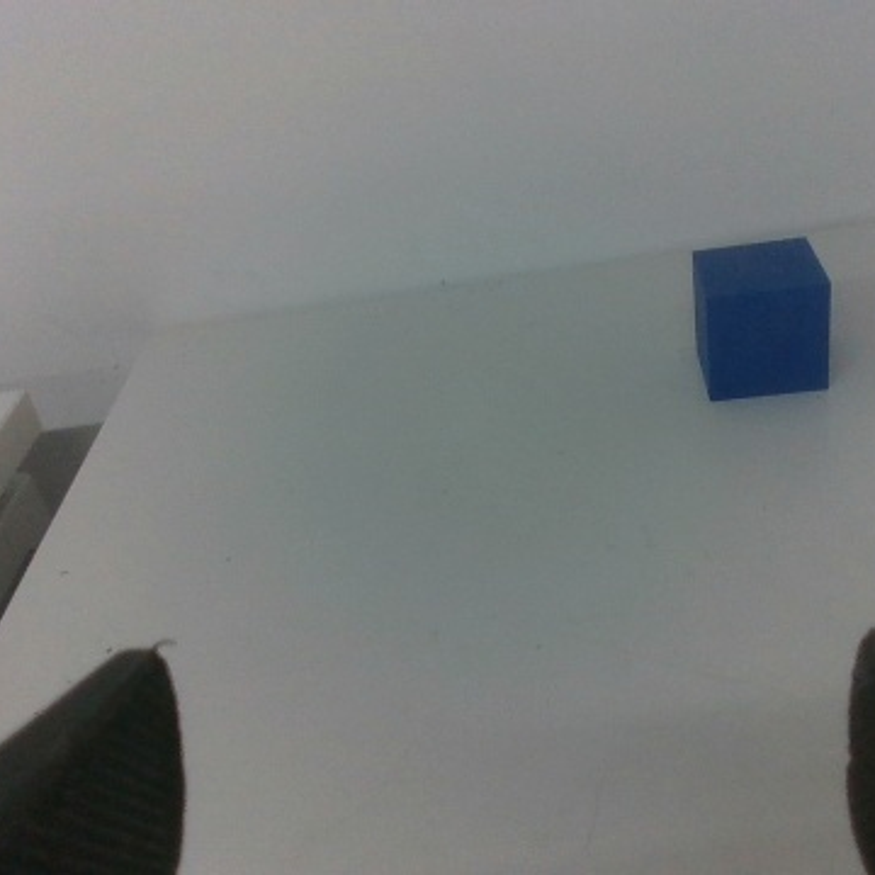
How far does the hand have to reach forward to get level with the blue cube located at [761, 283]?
33.6 centimeters

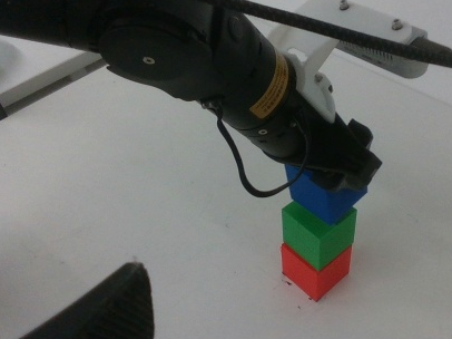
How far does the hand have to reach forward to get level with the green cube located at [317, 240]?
29.0 centimeters

